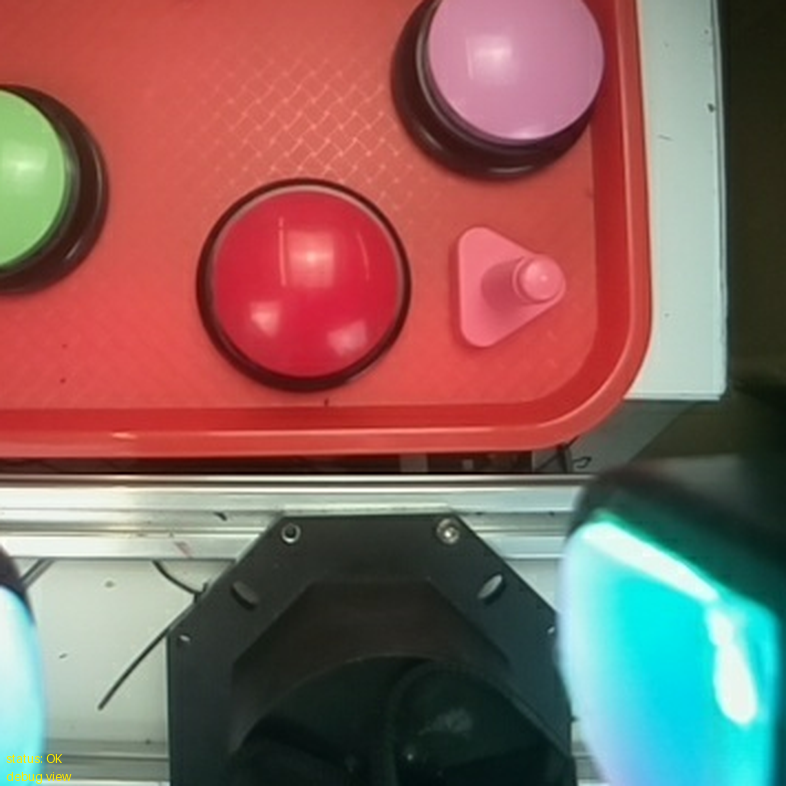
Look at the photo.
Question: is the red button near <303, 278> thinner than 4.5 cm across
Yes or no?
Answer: no

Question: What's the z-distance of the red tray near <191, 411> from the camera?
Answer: 29.7 cm

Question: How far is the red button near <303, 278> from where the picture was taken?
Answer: 27.1 cm

